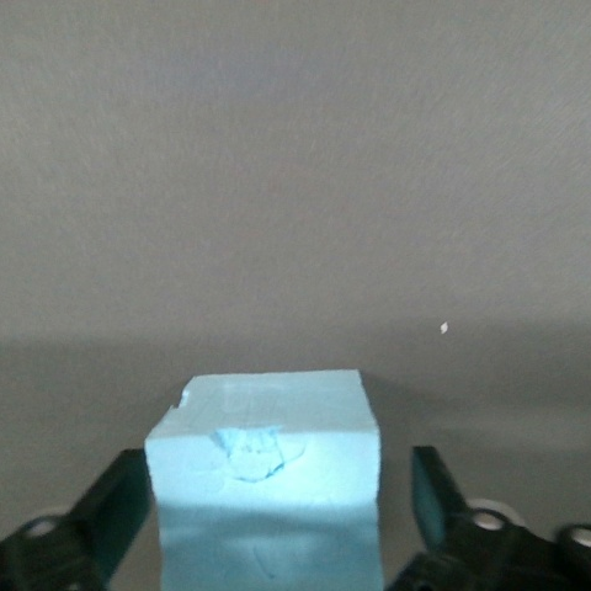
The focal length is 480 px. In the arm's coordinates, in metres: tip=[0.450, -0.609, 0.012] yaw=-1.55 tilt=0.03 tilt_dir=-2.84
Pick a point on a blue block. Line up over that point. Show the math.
Blue block: pixel (266, 462)
Where the gripper would land: (281, 481)
Gap right in the image: about -0.002 m
Gap up in the image: about 0.023 m
Image right, in the arm's axes = (cos(yaw), sin(yaw)) = (cos(-1.55), sin(-1.55)) = (0.021, -1.000)
Image up, in the arm's axes = (-sin(yaw), cos(yaw)) = (1.000, 0.021)
Move = gap right * image right + gap up * image up = -0.002 * (0.021, -1.000) + 0.023 * (1.000, 0.021) = (0.023, 0.002) m
New position = tip + move = (0.450, -0.609) + (0.023, 0.002) = (0.473, -0.607) m
Distance to move = sqrt(0.023^2 + 0.002^2) = 0.023 m
Already lined up (within 0.02 m)? 0.023 >= 0.02, so no
